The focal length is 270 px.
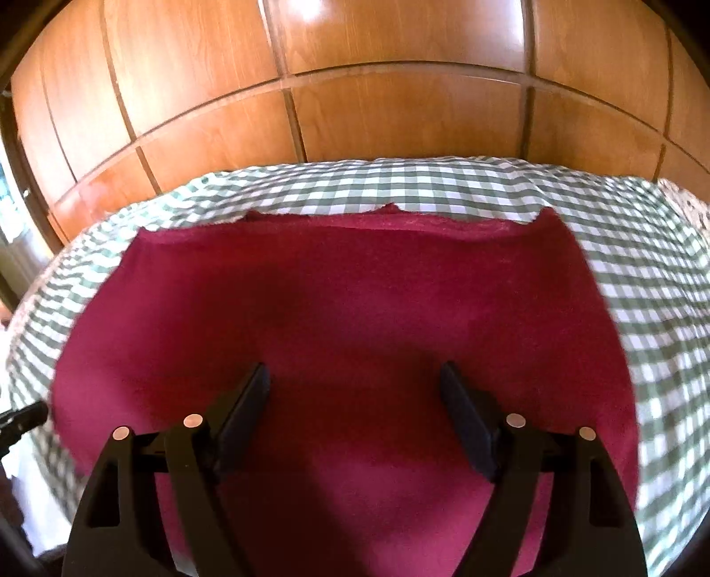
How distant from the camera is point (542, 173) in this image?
29.4 centimetres

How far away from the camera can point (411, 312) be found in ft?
0.469

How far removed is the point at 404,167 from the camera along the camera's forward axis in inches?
12.54

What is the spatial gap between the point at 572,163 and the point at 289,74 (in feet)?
1.710

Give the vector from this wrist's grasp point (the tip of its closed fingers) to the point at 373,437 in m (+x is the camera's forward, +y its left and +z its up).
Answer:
(-0.026, -0.007, -0.023)

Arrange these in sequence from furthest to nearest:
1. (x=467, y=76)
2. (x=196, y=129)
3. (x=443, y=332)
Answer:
(x=196, y=129) > (x=467, y=76) > (x=443, y=332)

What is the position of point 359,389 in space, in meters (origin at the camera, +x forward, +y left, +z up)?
(0.121, -0.002, -0.043)

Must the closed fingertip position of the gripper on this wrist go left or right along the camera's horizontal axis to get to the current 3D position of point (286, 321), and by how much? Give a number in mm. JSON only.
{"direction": "left", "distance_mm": 40}

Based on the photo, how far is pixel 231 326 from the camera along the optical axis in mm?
157

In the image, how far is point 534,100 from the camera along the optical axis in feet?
0.933

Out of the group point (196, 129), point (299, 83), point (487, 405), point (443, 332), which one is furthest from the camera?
point (196, 129)

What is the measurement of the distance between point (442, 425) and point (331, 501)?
0.057 meters

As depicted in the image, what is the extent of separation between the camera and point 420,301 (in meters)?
0.146

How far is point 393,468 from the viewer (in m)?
0.094

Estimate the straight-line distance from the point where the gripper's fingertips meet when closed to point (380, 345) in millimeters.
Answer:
18

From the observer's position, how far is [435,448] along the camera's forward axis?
9.6 cm

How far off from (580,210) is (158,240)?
19.37 inches

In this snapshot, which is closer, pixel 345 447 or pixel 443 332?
pixel 345 447

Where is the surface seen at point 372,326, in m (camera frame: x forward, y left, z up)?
(0.142, -0.009, -0.016)

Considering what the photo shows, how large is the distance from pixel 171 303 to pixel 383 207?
0.193m

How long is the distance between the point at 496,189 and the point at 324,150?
0.983ft

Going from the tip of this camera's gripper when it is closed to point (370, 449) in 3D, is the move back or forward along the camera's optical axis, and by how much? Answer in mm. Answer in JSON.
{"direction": "back", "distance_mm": 29}

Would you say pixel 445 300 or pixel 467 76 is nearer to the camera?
pixel 445 300

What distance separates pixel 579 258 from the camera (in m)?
0.136

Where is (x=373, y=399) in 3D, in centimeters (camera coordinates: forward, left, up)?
(11.6, -0.9, -4.6)

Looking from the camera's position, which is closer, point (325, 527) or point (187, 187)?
point (325, 527)

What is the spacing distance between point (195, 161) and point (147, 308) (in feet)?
1.440
